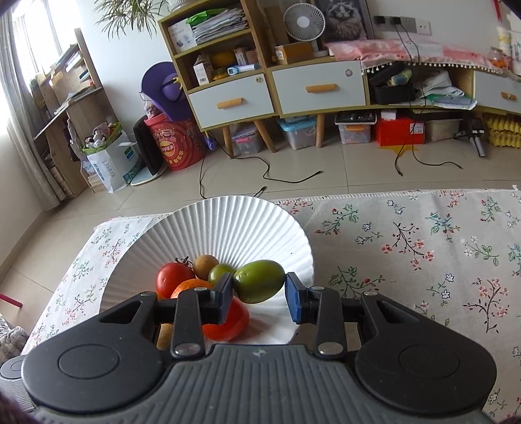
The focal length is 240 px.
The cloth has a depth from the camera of 192 millimetres.
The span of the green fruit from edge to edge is 30 millimetres.
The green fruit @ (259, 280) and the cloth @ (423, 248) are 170 millimetres apart.
